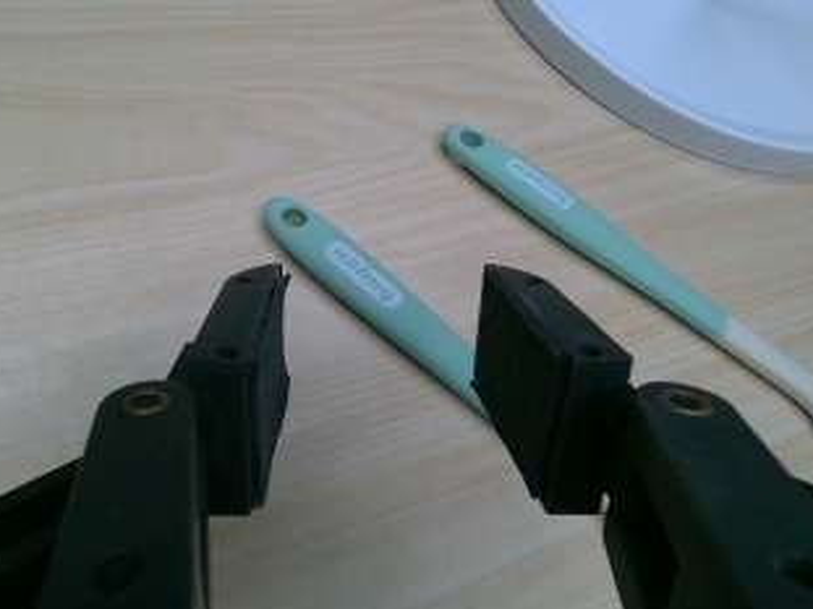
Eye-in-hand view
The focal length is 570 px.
**What would the teal handle located at <524, 184> measure tip to tip, in cm?**
Physically, the teal handle located at <524, 184> is about 10.6 centimeters in length.

**Along the viewing direction, how far away is the teal handle located at <524, 184>, in cm?**
The distance between the lens and the teal handle located at <524, 184> is 17.9 centimeters.

